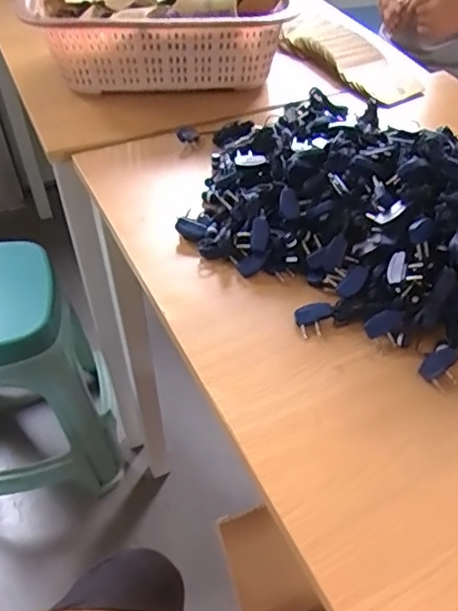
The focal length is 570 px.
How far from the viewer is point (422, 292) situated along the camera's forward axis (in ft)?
1.715

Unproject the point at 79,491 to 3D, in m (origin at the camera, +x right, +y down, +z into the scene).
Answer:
(-0.343, 0.426, 1.284)

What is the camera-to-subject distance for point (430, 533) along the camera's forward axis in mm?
392

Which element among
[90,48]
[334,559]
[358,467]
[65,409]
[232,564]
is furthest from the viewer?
[65,409]

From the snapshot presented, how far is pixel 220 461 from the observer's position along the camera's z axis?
1297 mm

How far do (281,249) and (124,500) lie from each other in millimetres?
915

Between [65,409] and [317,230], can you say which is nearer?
[317,230]

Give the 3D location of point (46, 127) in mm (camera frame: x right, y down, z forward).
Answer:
(-286, -277, 933)

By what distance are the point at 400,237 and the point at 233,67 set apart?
0.475 m

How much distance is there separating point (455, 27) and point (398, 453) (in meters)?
1.043

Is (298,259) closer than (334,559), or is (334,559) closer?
(334,559)

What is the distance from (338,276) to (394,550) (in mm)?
270

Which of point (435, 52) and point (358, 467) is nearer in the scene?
point (358, 467)

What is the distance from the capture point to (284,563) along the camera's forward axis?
2.125 feet

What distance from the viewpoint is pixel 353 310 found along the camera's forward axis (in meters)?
0.541

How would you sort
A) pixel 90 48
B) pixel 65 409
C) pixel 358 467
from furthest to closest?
pixel 65 409 > pixel 90 48 > pixel 358 467

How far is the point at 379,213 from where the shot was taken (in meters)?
0.541

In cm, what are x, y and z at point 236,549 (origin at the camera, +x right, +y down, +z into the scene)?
(0.8, 28.5, 64.1)

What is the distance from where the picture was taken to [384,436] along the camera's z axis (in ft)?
1.489

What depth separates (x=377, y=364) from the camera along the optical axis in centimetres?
50.7

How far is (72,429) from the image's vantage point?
3.793 ft

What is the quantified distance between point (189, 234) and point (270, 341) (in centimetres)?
17.0

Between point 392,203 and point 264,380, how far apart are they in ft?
0.681
